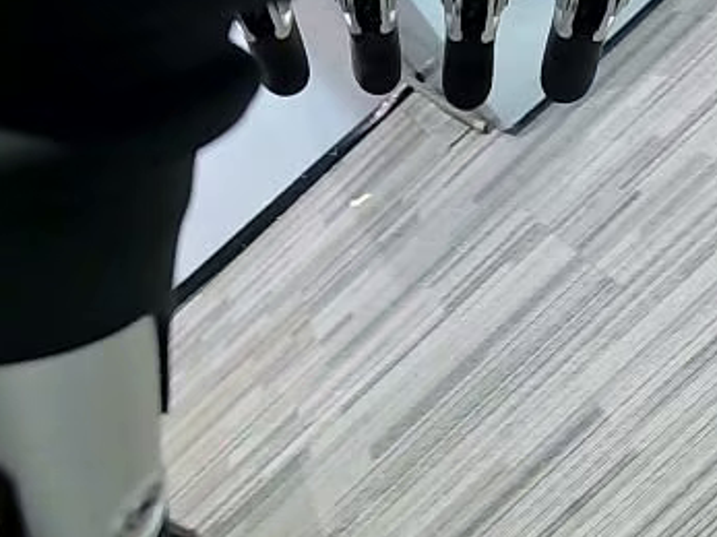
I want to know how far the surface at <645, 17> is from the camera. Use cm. It's 116.8 centimetres away.
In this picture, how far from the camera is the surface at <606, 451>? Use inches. That's 28.8 inches.
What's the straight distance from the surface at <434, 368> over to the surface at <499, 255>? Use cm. Approximately 21.8 centimetres.
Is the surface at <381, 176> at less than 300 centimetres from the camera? yes
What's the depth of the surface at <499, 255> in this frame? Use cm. I'd estimate 106.1 centimetres.
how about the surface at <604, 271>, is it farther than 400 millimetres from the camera yes
